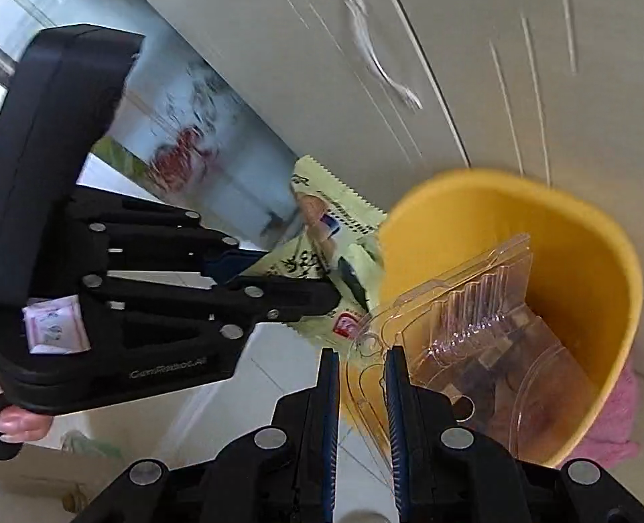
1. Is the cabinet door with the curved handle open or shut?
The cabinet door is shut.
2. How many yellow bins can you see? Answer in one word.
One
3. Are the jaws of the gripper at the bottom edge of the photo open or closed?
Slightly open
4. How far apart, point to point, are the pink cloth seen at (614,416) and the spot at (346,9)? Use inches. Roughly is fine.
19 inches.
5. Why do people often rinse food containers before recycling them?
To remove leftover food
